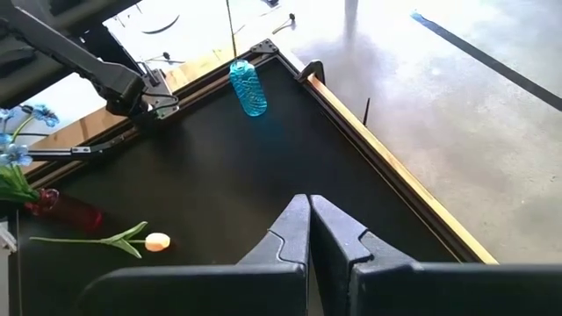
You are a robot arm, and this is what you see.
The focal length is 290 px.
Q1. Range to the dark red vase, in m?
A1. 0.516

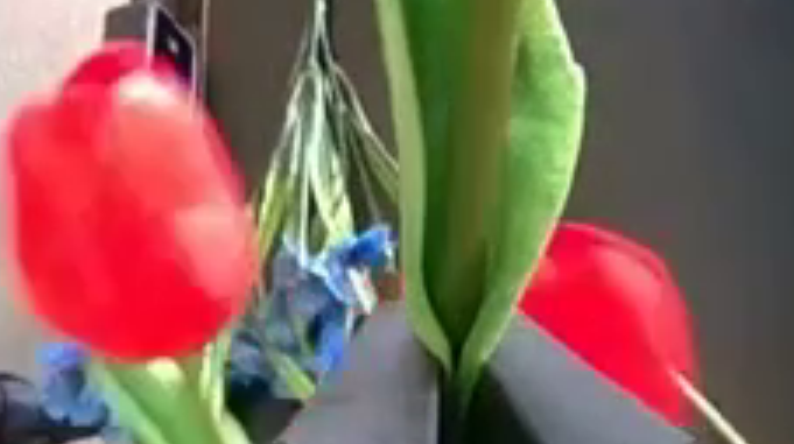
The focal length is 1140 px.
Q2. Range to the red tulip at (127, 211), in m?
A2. 0.163

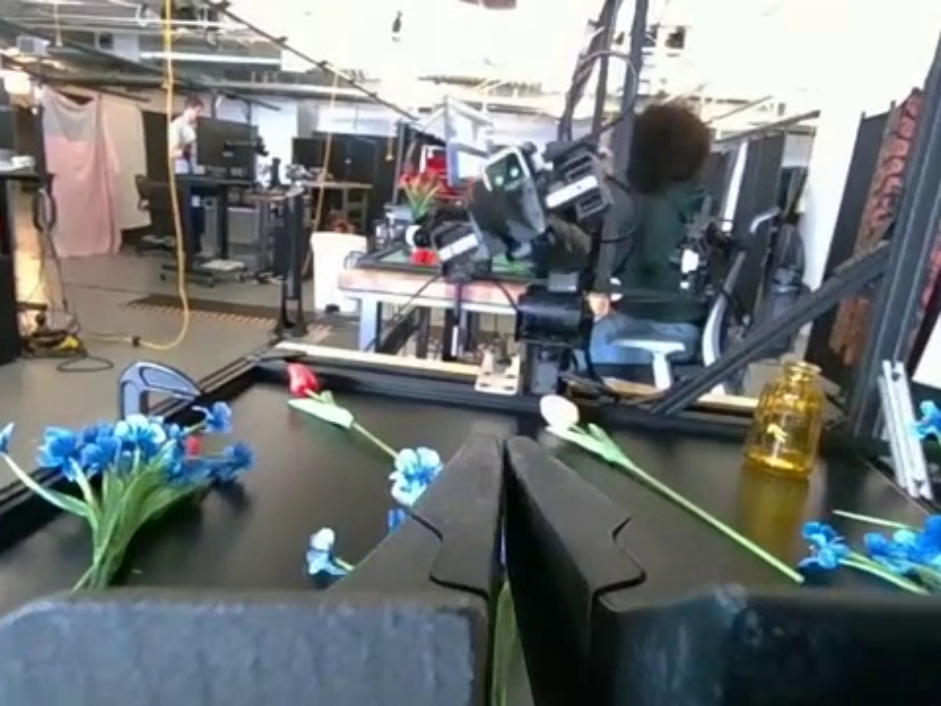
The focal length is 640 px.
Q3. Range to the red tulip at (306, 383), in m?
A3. 0.753

